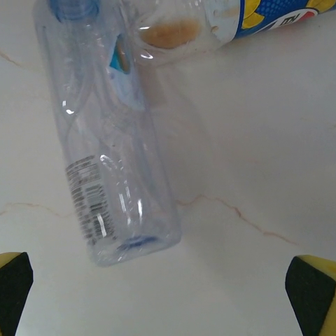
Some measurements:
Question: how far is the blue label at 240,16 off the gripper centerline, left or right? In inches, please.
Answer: right: 2

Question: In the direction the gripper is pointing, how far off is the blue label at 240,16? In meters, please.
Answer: 0.11

